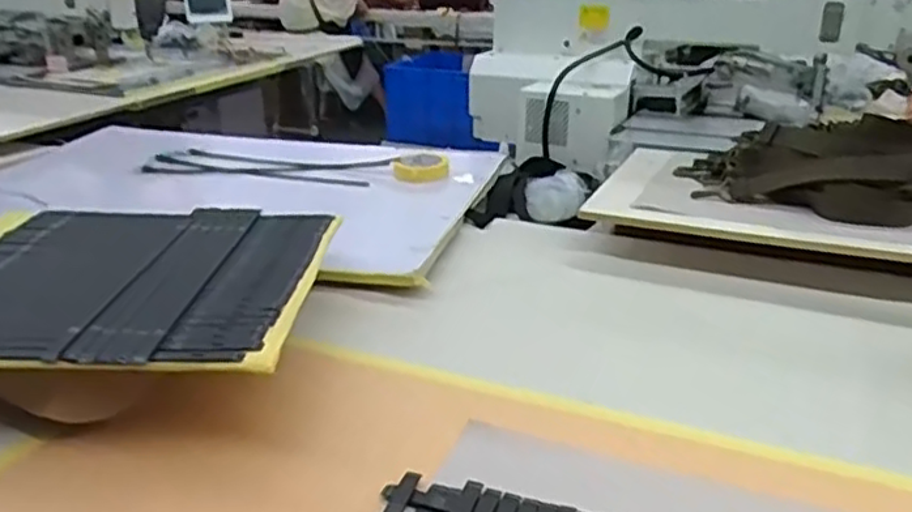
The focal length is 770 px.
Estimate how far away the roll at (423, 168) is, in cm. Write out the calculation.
Opposite edges: (393, 172), (449, 166)
Real size ≈ 11.1 cm
Size in the image = √((449 − 393)² + (172 − 166)²) = 56 px
Depth = focal length × real size / size in the image = 770 × 11.1 / 56 = 152.6 cm
